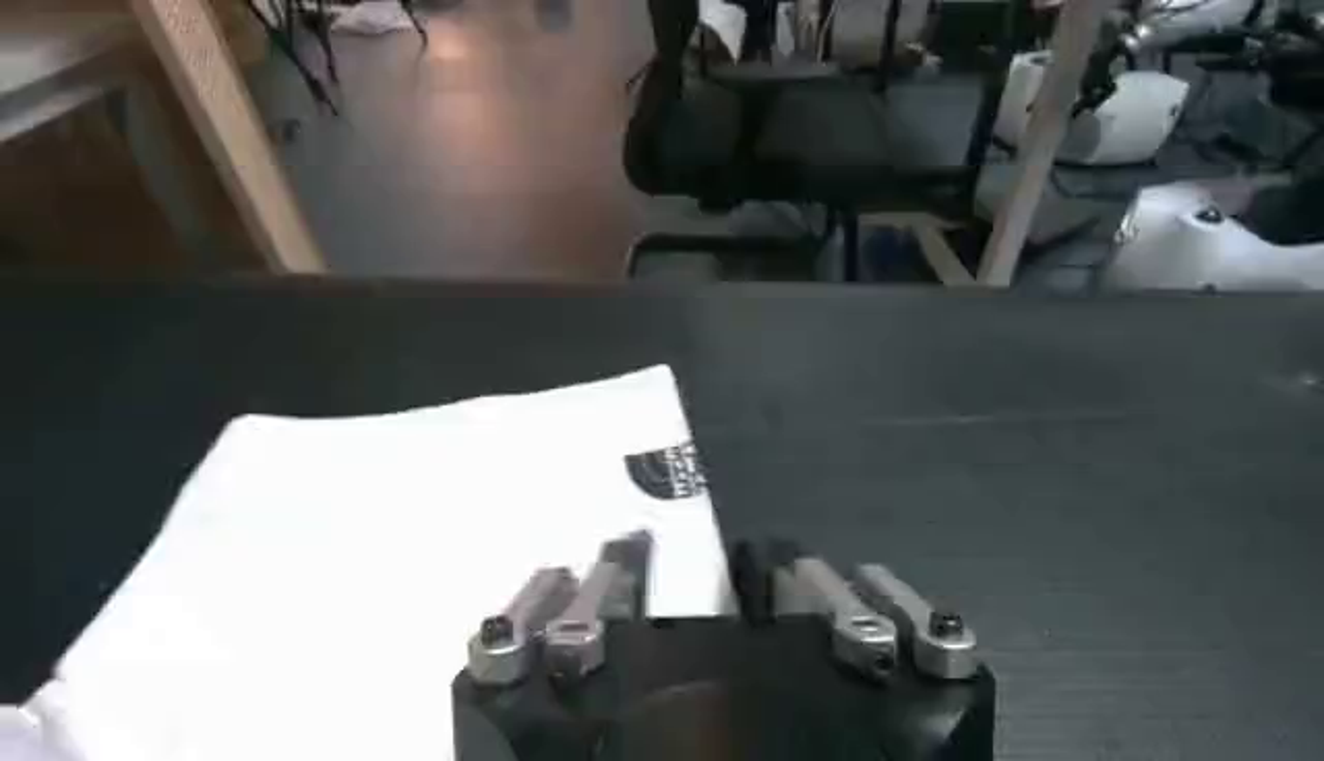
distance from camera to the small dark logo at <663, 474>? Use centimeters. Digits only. 23.8
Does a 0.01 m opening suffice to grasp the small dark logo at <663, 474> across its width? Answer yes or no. No
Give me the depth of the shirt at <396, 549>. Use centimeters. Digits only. 21.9
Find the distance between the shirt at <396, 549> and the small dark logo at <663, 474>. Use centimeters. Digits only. 9.2
